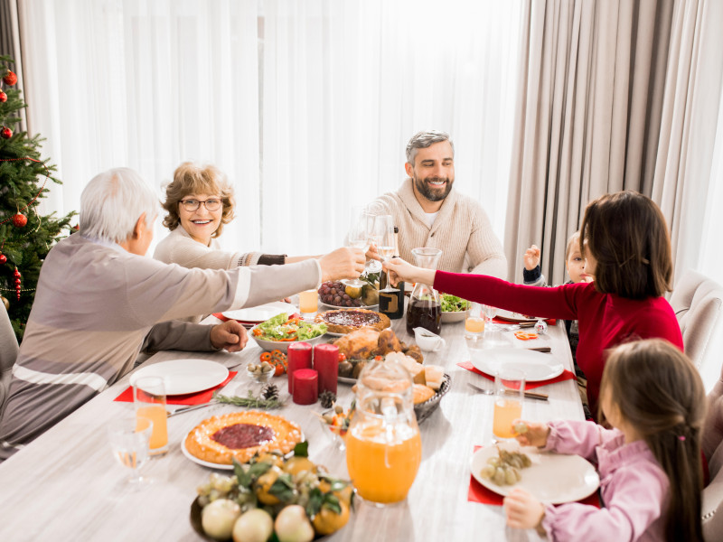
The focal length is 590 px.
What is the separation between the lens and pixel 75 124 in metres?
4.45

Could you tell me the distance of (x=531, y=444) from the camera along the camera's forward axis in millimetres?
1210

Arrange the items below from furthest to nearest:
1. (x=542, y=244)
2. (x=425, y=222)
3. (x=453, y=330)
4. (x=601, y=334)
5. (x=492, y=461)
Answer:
(x=542, y=244) > (x=425, y=222) > (x=453, y=330) > (x=601, y=334) > (x=492, y=461)

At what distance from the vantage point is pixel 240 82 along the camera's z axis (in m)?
4.15

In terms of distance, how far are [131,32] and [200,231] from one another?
241cm

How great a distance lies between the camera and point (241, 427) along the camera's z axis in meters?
1.22

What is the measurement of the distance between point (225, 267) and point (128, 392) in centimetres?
103

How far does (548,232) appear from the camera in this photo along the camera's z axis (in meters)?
3.65

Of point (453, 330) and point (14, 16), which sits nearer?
point (453, 330)

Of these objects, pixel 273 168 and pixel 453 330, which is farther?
pixel 273 168

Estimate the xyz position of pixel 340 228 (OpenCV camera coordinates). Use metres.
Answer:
(-0.15, -0.30, 4.24)

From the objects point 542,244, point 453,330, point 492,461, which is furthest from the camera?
point 542,244

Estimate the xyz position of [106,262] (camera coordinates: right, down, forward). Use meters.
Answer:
(-0.68, -0.02, 1.55)

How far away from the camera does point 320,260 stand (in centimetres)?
181

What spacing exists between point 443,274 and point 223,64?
284cm

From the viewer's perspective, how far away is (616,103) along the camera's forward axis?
344 cm

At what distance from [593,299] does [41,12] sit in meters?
4.41

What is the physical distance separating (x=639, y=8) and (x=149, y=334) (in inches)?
126

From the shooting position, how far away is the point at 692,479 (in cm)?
102

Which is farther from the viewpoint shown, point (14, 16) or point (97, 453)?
point (14, 16)

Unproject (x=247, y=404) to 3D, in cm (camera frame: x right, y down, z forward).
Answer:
(-28, 32, 142)

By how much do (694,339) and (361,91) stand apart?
2.83 metres

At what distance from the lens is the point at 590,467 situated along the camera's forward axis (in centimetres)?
115
